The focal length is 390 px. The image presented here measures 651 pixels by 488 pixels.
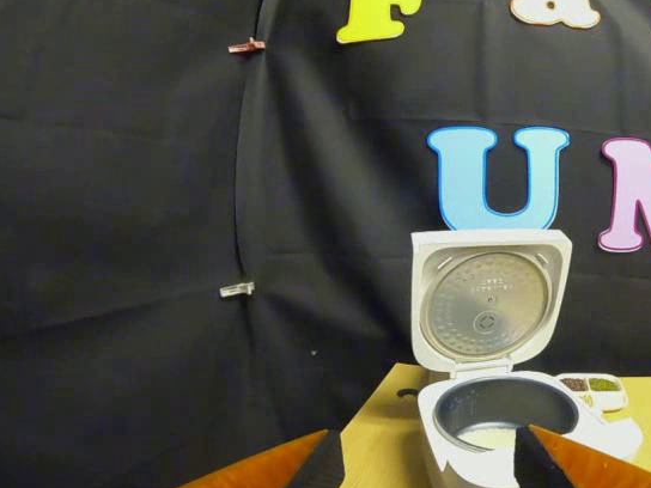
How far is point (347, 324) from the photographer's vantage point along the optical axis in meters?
0.98

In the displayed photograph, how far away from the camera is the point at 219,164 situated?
93.9 cm

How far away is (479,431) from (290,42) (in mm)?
1116

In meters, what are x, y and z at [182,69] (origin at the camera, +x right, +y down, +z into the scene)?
(-0.378, -0.475, 0.808)

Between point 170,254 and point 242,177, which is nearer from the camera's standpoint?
point 170,254

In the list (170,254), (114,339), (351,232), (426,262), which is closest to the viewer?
(426,262)

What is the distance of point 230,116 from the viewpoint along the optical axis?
3.140 feet

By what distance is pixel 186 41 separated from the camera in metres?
0.80

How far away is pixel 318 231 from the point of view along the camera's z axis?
0.96 meters

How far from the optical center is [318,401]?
40.44 inches

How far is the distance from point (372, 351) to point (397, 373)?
4.37 inches

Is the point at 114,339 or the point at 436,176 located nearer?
the point at 114,339

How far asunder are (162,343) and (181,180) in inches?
16.28

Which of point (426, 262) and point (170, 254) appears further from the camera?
point (170, 254)

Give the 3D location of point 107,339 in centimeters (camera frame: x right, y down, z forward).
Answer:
(-45.7, 20.2, 66.5)

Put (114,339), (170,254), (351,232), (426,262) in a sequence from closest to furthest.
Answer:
1. (426,262)
2. (114,339)
3. (170,254)
4. (351,232)

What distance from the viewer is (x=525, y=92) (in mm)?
733

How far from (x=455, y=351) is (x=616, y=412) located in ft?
1.33

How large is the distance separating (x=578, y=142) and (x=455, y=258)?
1.744ft

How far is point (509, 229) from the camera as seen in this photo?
2.608 feet

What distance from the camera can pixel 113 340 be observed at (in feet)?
2.21

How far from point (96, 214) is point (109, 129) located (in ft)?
0.64

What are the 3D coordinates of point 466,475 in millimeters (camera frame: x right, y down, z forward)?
(120, 254, 286)
